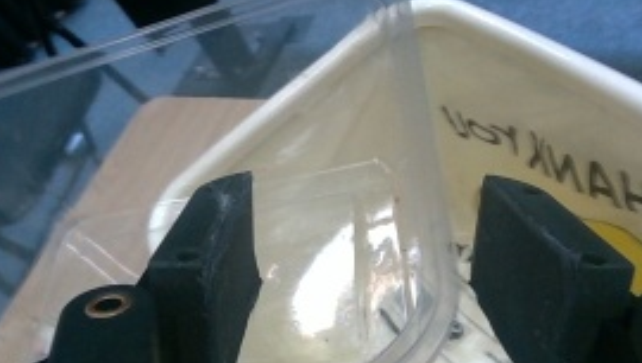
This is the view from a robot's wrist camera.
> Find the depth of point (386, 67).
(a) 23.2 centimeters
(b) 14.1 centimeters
a
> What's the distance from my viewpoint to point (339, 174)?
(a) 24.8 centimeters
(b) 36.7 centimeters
a
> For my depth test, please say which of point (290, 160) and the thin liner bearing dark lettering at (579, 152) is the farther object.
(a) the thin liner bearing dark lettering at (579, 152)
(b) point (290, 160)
b
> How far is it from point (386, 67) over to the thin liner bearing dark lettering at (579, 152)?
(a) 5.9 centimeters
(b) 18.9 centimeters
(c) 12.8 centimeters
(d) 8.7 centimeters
d
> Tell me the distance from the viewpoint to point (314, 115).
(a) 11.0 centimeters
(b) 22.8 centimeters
b
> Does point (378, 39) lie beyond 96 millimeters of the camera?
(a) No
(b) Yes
b
